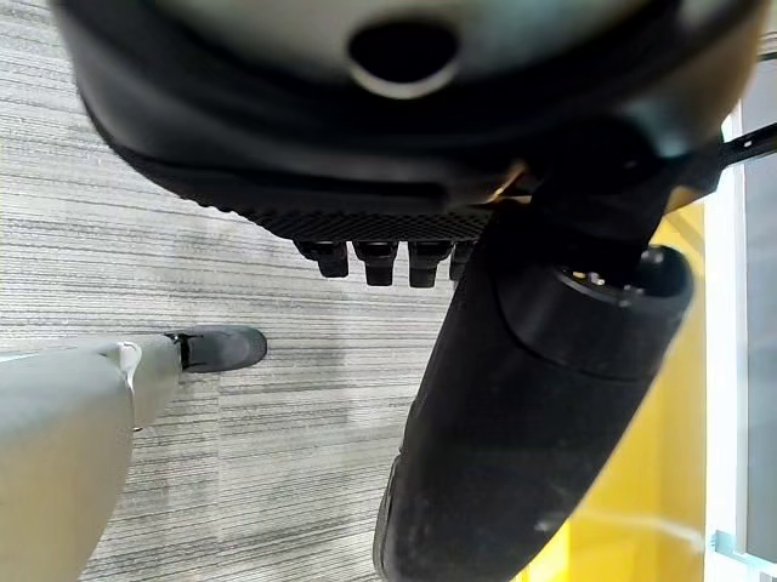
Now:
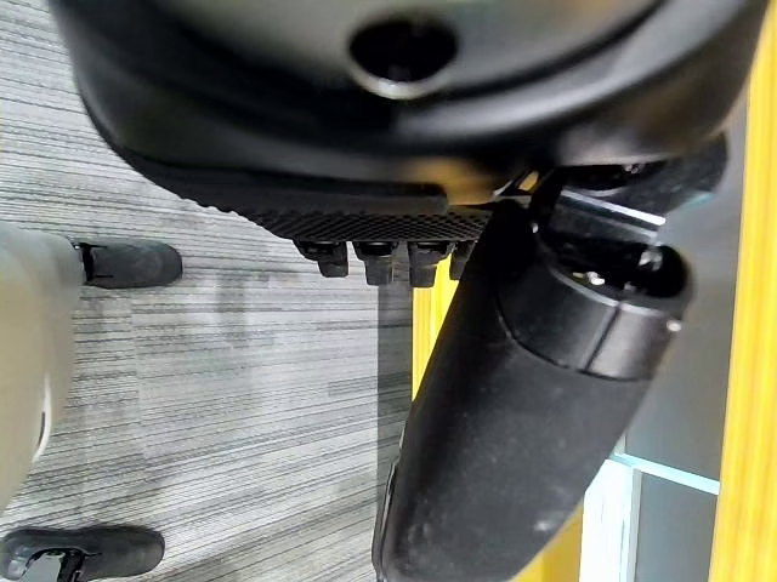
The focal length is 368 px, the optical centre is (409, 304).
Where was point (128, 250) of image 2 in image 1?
[220, 337]
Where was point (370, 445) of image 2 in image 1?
hidden
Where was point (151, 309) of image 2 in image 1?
[236, 391]
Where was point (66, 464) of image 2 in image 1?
[146, 547]
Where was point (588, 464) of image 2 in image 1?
on the gripper
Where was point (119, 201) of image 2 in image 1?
[216, 291]
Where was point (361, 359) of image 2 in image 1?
hidden
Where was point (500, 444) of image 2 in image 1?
moved
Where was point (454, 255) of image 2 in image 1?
on the gripper
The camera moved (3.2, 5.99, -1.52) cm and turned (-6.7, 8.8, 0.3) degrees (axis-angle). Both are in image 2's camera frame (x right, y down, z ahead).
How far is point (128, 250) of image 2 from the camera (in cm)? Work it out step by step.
Match in image 1: (220, 337)
Lens distortion: small
With the camera's turn undone = (220, 337) rotated by (6.7, -8.8, -0.3) degrees = (143, 296)
Disparity in y = 296 - 250 = 46 px
Pixels from centre = 296 - 304 = -8 px
Depth = (focal length · move down - pixels from centre · move ahead) / disparity = (368 · 5.99 - (-8) · (-1.52)) / 46 = (2204.32 - 12.16) / 46 = 2192.16 / 46 = 47.7 cm
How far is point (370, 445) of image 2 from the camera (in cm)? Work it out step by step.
Match in image 1: hidden, so can't triangulate
Depth ≈ 76.6 cm
